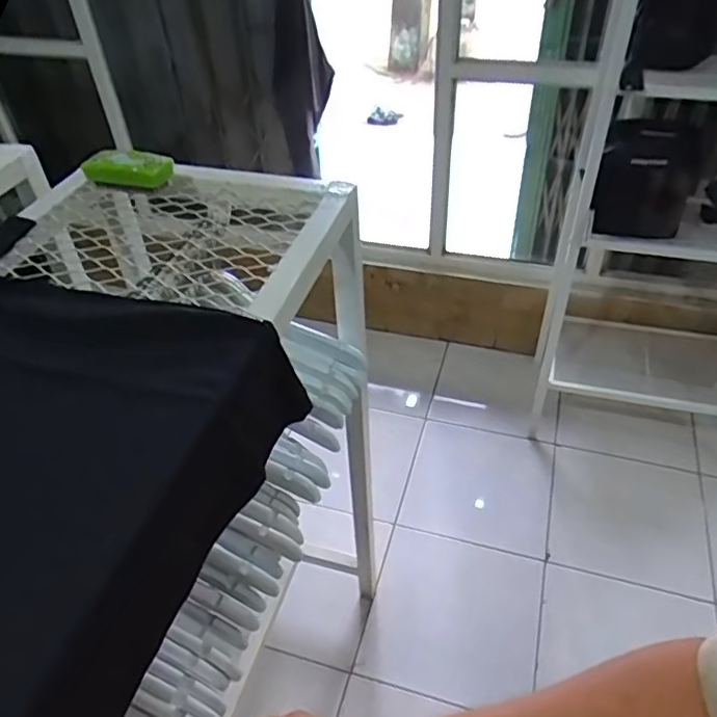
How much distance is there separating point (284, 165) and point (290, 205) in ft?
5.162

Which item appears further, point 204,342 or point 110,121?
point 110,121

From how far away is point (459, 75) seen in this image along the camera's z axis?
5.743ft

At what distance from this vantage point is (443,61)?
5.311 ft

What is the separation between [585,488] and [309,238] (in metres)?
1.388

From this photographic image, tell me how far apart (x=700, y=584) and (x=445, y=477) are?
710 millimetres

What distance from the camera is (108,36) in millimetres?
1975

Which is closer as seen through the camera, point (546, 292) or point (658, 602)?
point (658, 602)

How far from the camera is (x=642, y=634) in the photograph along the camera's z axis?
150.3 centimetres

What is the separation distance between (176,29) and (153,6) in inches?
4.09

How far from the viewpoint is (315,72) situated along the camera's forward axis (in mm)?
1996

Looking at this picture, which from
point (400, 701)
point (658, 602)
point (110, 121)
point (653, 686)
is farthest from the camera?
point (110, 121)

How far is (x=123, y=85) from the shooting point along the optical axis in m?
2.143

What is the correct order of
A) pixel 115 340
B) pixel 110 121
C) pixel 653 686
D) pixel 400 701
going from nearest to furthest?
pixel 653 686 < pixel 115 340 < pixel 400 701 < pixel 110 121

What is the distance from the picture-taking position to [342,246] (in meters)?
0.820

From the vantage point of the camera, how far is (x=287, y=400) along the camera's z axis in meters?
0.619

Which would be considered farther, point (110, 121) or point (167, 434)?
point (110, 121)

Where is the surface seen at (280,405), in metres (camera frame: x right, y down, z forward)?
(-0.078, 0.047, 0.608)

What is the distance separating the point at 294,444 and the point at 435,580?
3.261ft

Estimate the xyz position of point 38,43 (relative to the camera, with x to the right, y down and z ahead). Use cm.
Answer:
(-110.8, -109.3, 211.5)

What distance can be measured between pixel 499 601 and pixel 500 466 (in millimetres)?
419

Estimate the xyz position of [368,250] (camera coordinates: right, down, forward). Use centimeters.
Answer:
(3.4, -36.8, 209.0)

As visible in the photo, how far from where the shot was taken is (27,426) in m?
0.519
